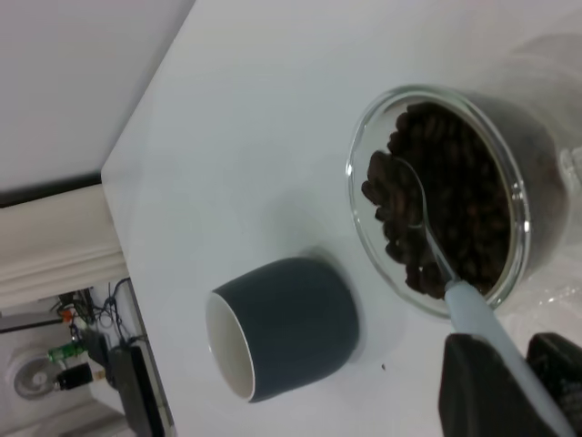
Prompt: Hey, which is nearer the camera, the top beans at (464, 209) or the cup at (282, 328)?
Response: The top beans is the nearer one.

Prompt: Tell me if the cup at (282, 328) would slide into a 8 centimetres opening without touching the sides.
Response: No.

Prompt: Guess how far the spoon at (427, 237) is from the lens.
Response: About 8.4 inches from the camera.

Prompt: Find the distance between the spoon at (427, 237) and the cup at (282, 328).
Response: My estimate is 6.5 inches.

